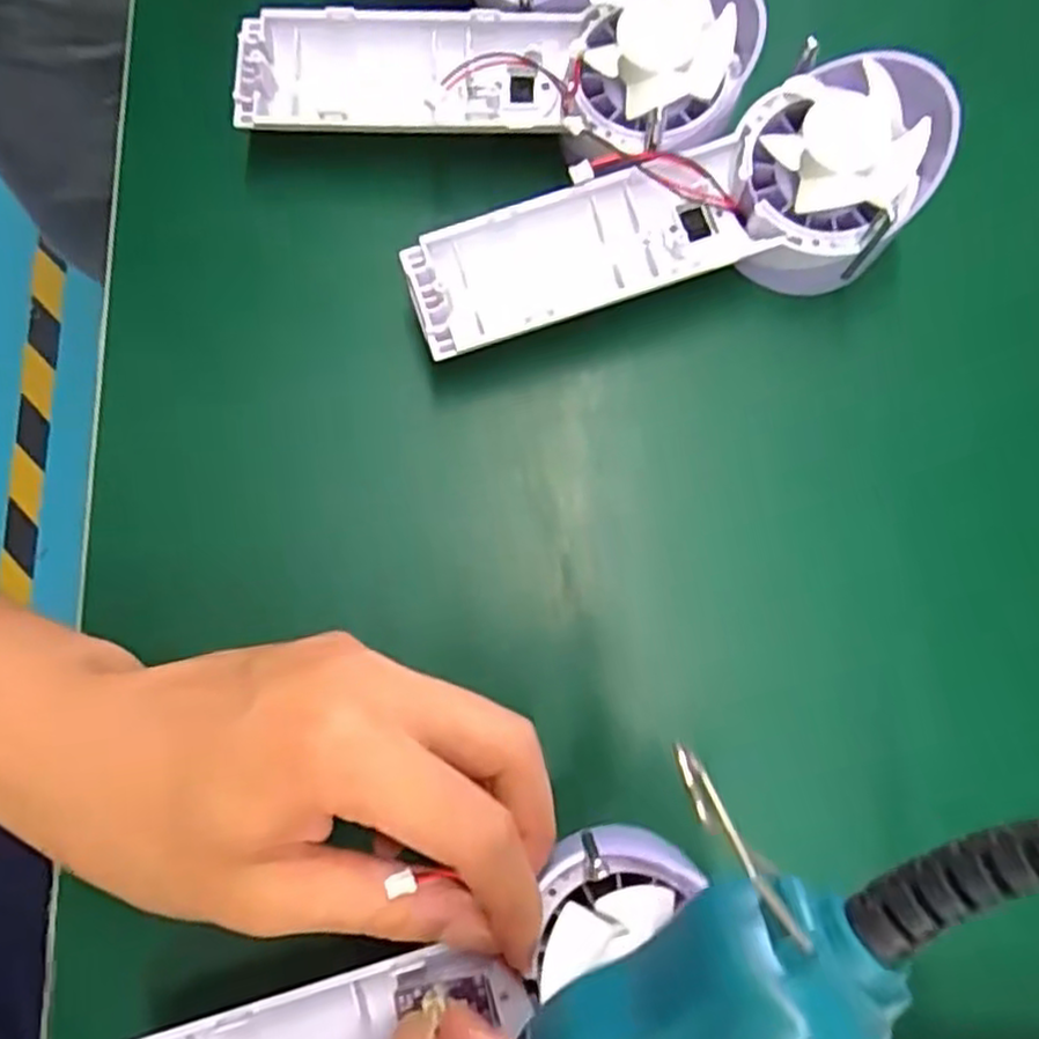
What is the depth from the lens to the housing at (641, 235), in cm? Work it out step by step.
Edges: (427, 344), (960, 123)
Actual size across the view: about 19.3 cm
Apparent size = sqrt((960 - 427)^2 + (344 - 123)^2) = 577 px
Focal length: about 790 px
Distance from the camera = focal length * actual size / apparent size = 790 * 19.3 / 577 = 26.4 cm
